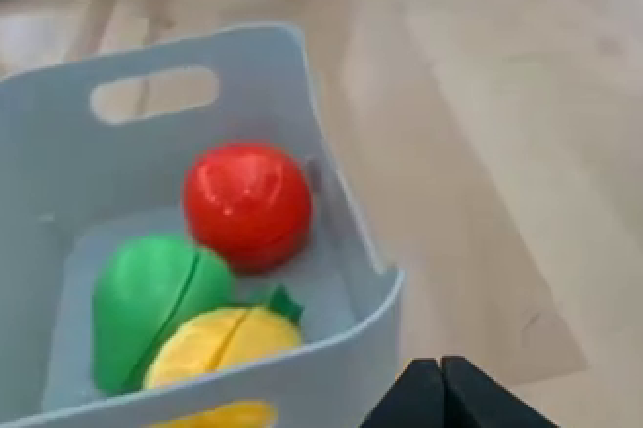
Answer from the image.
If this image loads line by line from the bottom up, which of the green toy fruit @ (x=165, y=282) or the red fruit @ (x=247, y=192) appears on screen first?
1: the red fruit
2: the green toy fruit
2

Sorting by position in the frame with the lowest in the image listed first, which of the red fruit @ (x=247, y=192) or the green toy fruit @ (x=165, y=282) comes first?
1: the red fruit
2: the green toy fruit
2

